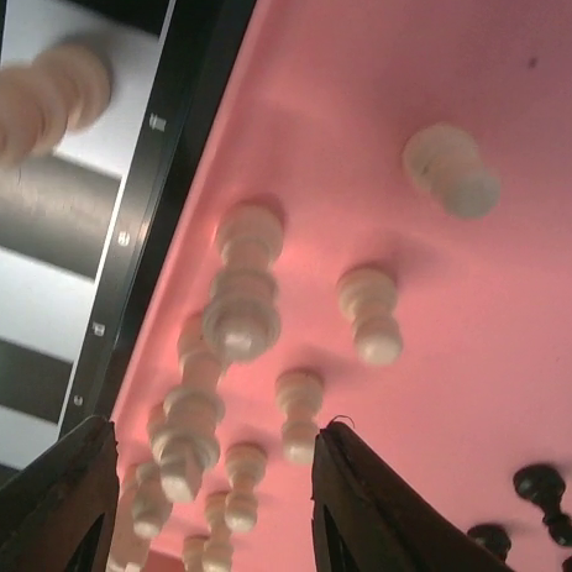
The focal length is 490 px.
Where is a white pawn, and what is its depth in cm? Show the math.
Pixel: (300, 387)
Edges: (299, 370), (299, 463)
Apparent size = 463 − 370 = 93 px
Real size ≈ 2.9 cm
Distance from the camera = focal length × real size ÷ apparent size = 490 × 2.9 ÷ 93 = 15.3 cm
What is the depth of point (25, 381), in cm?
15.5
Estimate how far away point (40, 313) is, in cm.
13.9
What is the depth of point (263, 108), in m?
0.115
